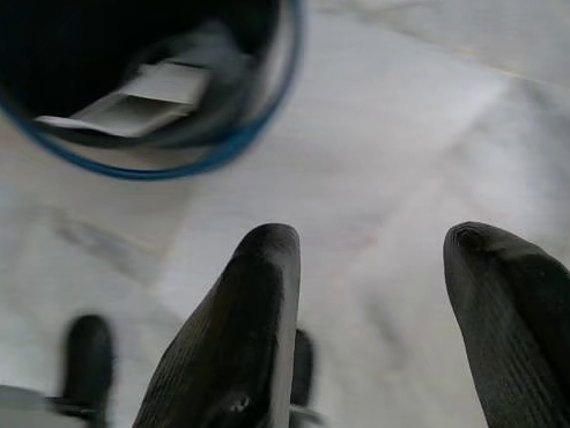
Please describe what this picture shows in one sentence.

The picture shows two dark gripper fingers above a pale, veined floor, with a round, dark container with a blue rim holding some whitish items at the upper left.

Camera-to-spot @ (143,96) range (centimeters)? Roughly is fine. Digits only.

41

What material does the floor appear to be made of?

The floor appears to be made of marble or marble-patterned tile.

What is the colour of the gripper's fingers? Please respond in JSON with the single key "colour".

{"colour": "black"}

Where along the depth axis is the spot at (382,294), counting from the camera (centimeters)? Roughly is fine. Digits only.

63

